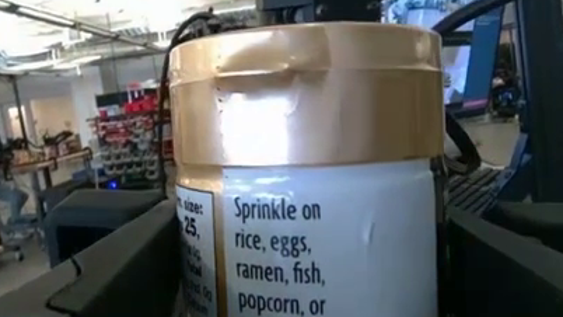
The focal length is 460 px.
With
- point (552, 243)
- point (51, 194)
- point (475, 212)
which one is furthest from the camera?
point (51, 194)

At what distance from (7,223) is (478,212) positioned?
4585 millimetres

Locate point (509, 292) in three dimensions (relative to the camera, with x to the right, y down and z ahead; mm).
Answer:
(39, 23, 79)

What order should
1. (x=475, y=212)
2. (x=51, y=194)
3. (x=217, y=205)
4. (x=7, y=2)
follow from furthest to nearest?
1. (x=7, y=2)
2. (x=51, y=194)
3. (x=475, y=212)
4. (x=217, y=205)

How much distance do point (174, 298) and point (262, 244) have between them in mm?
28

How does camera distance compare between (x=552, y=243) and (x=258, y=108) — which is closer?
(x=258, y=108)

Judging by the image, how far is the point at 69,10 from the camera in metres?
5.094

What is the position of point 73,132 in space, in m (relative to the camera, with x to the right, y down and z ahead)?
(-2.497, -0.311, 5.347)

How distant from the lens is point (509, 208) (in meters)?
0.146

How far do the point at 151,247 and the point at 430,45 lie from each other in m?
0.065

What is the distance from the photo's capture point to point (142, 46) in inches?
224.49

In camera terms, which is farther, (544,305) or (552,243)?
(552,243)

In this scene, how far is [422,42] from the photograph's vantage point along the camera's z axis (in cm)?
8.5

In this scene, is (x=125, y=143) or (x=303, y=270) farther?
(x=125, y=143)

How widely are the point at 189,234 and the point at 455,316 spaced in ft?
0.189

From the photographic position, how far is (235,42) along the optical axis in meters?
0.078

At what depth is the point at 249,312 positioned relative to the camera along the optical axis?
8.2 centimetres

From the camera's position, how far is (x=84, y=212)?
0.151 meters

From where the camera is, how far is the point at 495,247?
0.273 feet

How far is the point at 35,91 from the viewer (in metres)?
5.237

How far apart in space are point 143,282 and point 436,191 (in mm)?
57

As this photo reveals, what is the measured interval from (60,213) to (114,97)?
19.436ft

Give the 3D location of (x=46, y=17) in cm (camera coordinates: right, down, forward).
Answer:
(-264.7, -158.6, 495.9)
